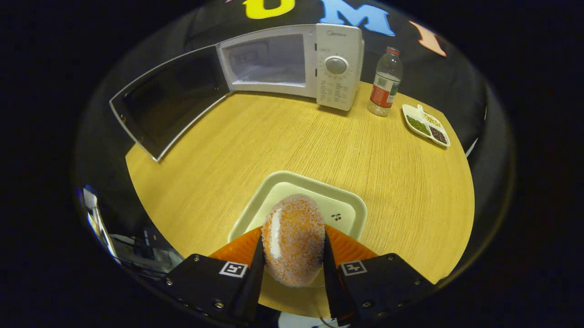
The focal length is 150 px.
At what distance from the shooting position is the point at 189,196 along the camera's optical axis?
0.21 m

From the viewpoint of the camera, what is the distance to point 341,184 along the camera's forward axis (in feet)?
0.69

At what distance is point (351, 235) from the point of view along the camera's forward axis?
0.16 metres

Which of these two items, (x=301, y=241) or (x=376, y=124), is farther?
(x=376, y=124)

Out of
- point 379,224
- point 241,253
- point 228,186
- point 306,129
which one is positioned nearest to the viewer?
point 241,253

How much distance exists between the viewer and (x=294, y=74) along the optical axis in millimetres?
301

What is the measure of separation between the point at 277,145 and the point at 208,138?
6.68 inches

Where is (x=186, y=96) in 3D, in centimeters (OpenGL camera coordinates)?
(-28.2, 21.2, -26.5)

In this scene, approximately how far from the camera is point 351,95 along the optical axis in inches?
9.96

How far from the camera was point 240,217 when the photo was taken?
17.5cm

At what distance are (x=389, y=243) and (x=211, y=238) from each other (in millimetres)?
264

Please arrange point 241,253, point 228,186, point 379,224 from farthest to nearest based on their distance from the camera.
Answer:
point 228,186, point 379,224, point 241,253

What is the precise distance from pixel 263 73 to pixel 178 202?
1.392ft

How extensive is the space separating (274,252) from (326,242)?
0.04 meters

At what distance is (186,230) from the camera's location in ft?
0.57

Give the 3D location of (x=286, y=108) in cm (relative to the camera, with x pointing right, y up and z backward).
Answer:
(-1.6, 16.2, -33.0)

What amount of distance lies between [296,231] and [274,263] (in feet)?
0.12

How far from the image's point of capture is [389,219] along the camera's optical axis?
0.559ft

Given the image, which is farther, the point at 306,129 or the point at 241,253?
the point at 306,129

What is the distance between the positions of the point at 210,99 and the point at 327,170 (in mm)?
401

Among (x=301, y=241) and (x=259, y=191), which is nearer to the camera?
(x=301, y=241)

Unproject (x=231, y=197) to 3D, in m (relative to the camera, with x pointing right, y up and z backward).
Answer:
(-0.097, -0.053, -0.210)

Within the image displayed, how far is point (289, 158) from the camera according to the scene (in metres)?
0.24
